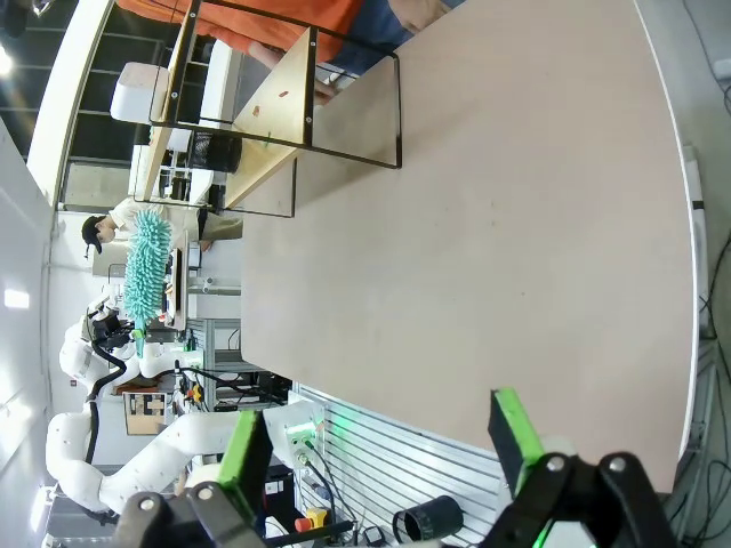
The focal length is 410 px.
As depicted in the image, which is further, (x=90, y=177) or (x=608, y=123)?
(x=90, y=177)

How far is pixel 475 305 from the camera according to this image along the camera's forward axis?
1.550ft

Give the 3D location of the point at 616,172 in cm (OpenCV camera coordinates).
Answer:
(23.4, -10.1, 32.5)

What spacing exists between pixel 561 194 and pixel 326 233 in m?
0.502

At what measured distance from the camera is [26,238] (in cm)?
372.7

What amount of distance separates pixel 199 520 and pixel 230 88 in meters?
2.246

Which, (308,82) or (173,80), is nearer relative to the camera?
(173,80)

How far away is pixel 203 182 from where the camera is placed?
1987 mm

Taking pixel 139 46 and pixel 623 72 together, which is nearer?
pixel 623 72

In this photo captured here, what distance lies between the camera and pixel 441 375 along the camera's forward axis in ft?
1.688

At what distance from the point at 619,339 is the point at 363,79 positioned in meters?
0.621

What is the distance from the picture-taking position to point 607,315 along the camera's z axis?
0.333 m

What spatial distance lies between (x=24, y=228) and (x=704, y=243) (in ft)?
18.904

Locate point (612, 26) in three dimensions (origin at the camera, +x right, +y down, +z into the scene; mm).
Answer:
(253, -261, 307)

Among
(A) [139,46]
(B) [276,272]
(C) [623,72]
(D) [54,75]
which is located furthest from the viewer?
(A) [139,46]

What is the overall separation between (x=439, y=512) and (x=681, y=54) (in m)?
1.446

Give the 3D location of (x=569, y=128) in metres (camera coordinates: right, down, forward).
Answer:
(0.208, -0.157, 0.365)

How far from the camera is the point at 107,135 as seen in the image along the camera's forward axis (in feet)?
16.174

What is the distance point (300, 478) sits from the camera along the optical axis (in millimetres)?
1136

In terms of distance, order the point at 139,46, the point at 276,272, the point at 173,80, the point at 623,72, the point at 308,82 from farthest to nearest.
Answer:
1. the point at 139,46
2. the point at 276,272
3. the point at 308,82
4. the point at 173,80
5. the point at 623,72

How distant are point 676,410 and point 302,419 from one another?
96.8 centimetres

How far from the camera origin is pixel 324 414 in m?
1.066

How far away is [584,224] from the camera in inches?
13.99
